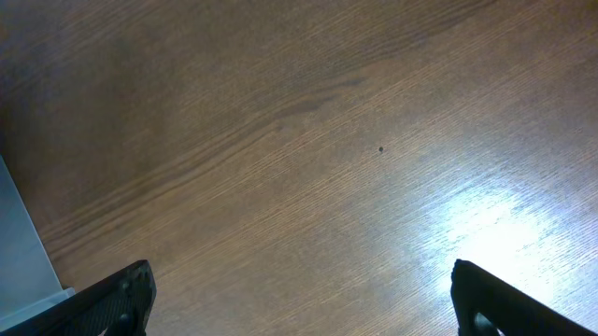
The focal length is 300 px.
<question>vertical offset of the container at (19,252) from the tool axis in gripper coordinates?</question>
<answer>You'd move 14.1 cm down.</answer>
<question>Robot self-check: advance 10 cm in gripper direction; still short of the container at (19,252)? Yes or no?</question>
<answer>yes</answer>
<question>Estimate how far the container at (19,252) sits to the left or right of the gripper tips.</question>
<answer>Should be 29.2 cm to the left.</answer>
